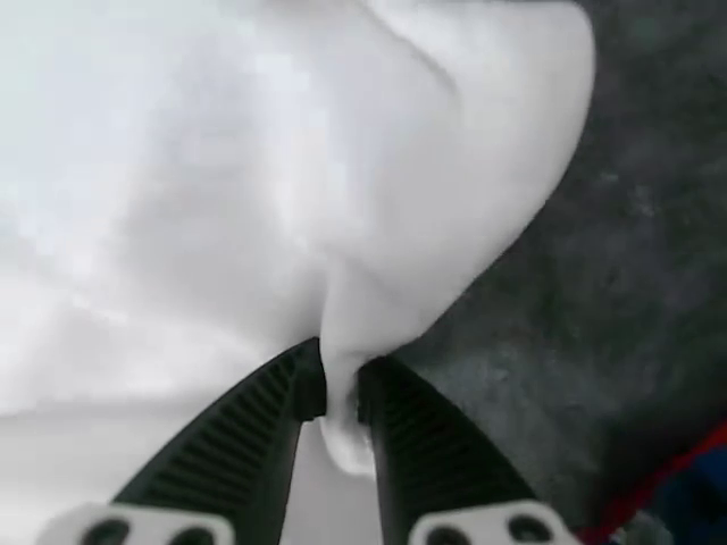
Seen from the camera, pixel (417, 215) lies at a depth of 105 millimetres.
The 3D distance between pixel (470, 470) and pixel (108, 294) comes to 87 millimetres.
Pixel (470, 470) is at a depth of 88 millimetres.
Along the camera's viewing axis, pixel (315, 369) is 117 millimetres out.
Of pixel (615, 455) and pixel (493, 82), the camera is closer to pixel (493, 82).
